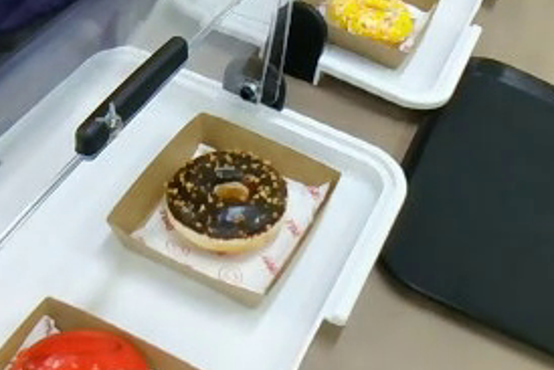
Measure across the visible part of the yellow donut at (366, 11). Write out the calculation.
Real span ≈ 9.1 cm
Opposite edges: (329, 1), (413, 23)
Span in the image = √((413 − 329)² + (23 − 1)²) = 87 px
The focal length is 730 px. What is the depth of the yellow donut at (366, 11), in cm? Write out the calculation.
Depth = focal length × real span / span in the image = 730 × 9.1 / 87 = 76.4 cm
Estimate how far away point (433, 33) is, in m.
0.77
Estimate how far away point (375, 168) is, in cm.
60.9
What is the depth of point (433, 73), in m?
0.72
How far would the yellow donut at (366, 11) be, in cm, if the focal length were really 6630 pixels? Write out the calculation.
Depth = focal length × real span / span in the image = 6630 × 9.1 / 87 = 693.5 cm
